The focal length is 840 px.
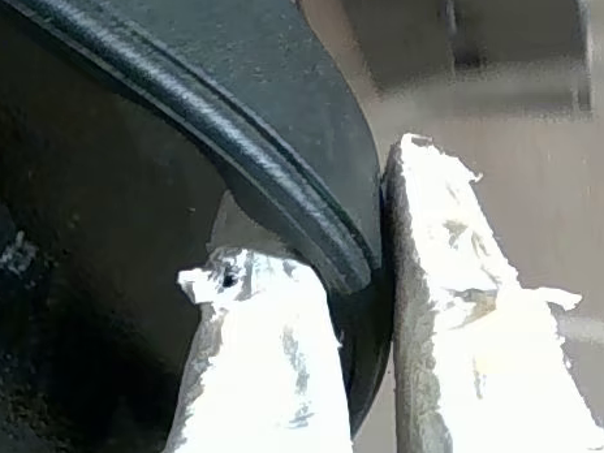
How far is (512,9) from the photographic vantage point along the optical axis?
0.32m

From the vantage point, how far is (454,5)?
32.4cm

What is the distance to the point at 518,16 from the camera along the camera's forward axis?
0.32m

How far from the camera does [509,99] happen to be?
0.36 meters

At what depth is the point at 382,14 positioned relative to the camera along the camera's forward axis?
1.103 feet
